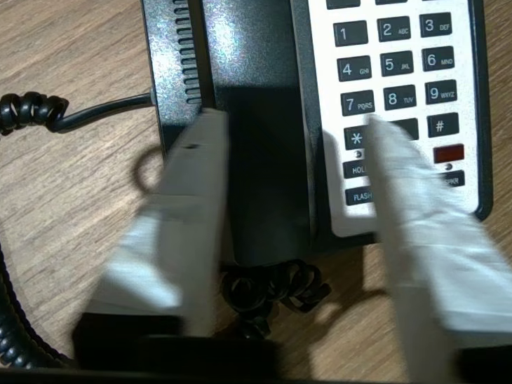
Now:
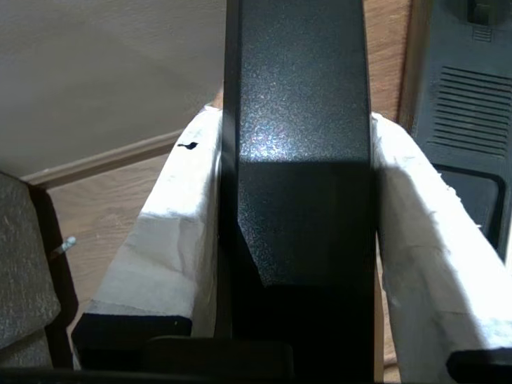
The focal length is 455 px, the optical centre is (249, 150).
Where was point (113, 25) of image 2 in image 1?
out of view
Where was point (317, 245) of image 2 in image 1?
moved
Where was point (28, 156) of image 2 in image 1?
out of view
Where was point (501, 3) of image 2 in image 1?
out of view
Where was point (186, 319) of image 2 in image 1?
on the gripper
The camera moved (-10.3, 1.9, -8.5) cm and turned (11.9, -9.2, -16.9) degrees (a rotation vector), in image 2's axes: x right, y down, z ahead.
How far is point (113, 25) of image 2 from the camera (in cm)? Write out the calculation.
Same point in image 1: out of view, so can't triangulate
Depth ≈ 46.5 cm
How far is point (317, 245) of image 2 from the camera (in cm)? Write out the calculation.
Same point in image 1: it moved, so can't triangulate
Depth ≈ 8.8 cm
